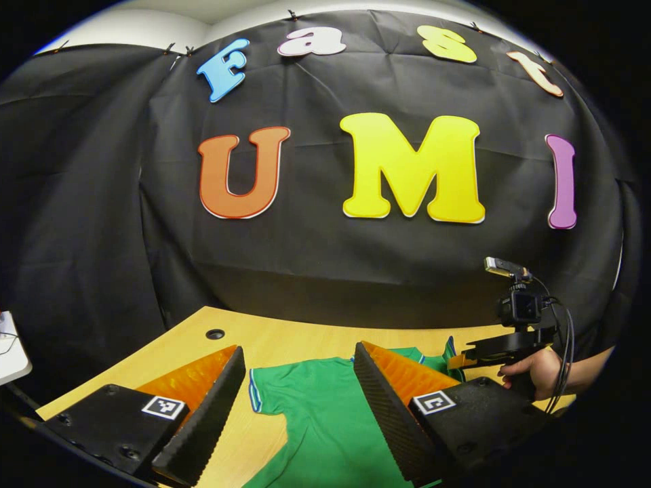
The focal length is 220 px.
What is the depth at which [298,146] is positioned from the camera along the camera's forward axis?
0.46 meters

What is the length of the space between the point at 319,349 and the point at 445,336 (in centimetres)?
31.0

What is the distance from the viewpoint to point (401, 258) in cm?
45.6

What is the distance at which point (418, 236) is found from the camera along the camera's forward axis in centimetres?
43.9

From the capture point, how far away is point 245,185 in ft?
1.65

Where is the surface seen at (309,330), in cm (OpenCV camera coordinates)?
(-3.7, 24.3, 49.6)

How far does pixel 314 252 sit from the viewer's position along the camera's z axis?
0.50 meters

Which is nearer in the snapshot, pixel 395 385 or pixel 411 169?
pixel 395 385

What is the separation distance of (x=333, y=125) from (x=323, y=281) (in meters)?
0.42

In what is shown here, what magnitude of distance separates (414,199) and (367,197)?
0.10m

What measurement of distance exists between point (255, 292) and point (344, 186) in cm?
38.5

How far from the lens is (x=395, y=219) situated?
0.44 metres

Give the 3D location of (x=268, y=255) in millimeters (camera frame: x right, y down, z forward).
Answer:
(-142, 32, 523)

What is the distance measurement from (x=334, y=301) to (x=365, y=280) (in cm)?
9.7

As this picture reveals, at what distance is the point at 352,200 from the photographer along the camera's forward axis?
453 millimetres

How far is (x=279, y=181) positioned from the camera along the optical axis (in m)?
0.48

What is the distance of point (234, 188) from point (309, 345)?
1.551ft

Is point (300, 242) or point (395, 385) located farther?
point (300, 242)

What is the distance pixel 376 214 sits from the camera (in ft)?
1.47

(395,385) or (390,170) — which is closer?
(395,385)

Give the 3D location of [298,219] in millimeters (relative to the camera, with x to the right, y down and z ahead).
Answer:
(-61, -62, 489)
